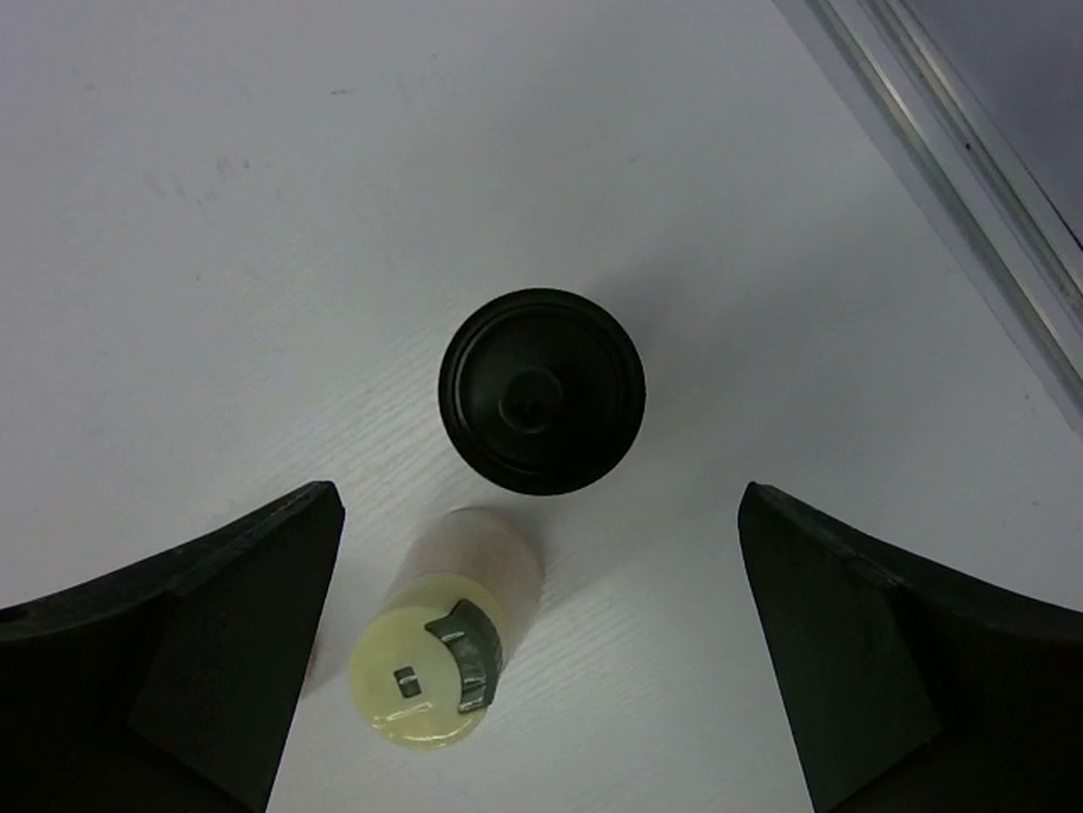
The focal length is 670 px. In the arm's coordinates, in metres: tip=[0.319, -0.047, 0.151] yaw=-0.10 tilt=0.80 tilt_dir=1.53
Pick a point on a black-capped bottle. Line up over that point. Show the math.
Black-capped bottle: pixel (544, 393)
Spot straight below the gripper: (547, 470)
Gap right in the picture ≈ 0.000 m
Gap up in the picture ≈ 0.022 m
Picture right, in the arm's axes = (cos(yaw), sin(yaw)) = (cos(-0.10), sin(-0.10)) = (0.995, -0.100)
Picture up, in the arm's axes = (-sin(yaw), cos(yaw)) = (0.100, 0.995)
Move = gap right · picture right + gap up · picture up = 0.000 · (0.995, -0.100) + 0.022 · (0.100, 0.995) = (0.002, 0.022) m
Goal = tip + move = (0.319, -0.047) + (0.002, 0.022) = (0.321, -0.025) m
Distance to move = √(0.002² + 0.022²) = 0.022 m
Already lined up (within 0.02 m)? 0.022 ≥ 0.02, so no
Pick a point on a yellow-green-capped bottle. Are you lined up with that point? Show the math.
Yellow-green-capped bottle: pixel (442, 652)
Spot straight below the gripper: (547, 470)
Gap right in the picture ≈ -0.033 m
Gap up in the picture ≈ -0.056 m
Picture right, in the arm's axes = (cos(yaw), sin(yaw)) = (cos(-0.10), sin(-0.10)) = (0.995, -0.100)
Picture up, in the arm's axes = (-sin(yaw), cos(yaw)) = (0.100, 0.995)
Move = gap right · picture right + gap up · picture up = -0.033 · (0.995, -0.100) + (-0.056) · (0.100, 0.995) = (-0.038, -0.052) m
Goal = tip + move = (0.319, -0.047) + (-0.038, -0.052) = (0.281, -0.099) m
Distance to move = √((-0.038)² + (-0.052)²) = 0.064 m
Lined up (within 0.02 m)? 0.064 ≥ 0.02, so no
